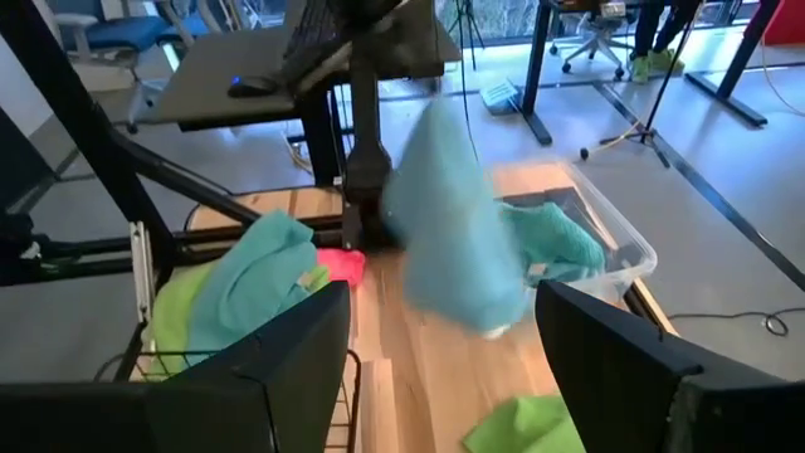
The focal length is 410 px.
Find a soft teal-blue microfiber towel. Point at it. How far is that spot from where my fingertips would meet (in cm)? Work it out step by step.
Where the fingertips would meet: at (449, 295), depth ≈ 10.9 cm
Soft teal-blue microfiber towel: at (253, 288), depth ≈ 57.1 cm
Forward = object depth − fingertip depth = 57.1 − 10.9 = 46.2 cm
Right of the fingertips ≈ -23.1 cm
Down from the fingertips ≈ 6.9 cm
Distance = √(forward² + right² + down²) = √(46.2² + (-23.1)² + 6.9²) = 52.1 cm
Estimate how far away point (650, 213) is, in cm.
207.3
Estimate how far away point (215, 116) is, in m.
0.998
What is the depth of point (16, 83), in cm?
263.0
